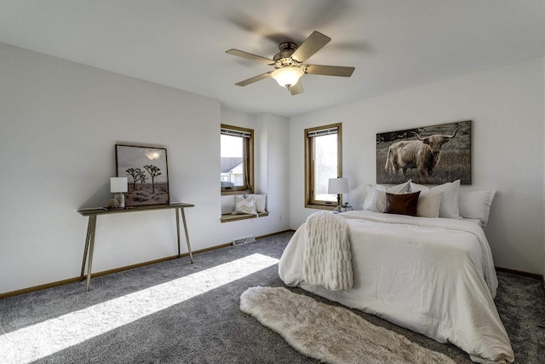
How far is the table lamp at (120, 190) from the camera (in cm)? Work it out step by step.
Opposite edges: (119, 176), (119, 207)
Actual size ≈ 35.0 cm
Size in pixels = 207 − 176 = 31 px
Focal length ≈ 250 px
Depth = focal length × actual size / size in pixels = 250 × 35.0 / 31 = 282.3 cm
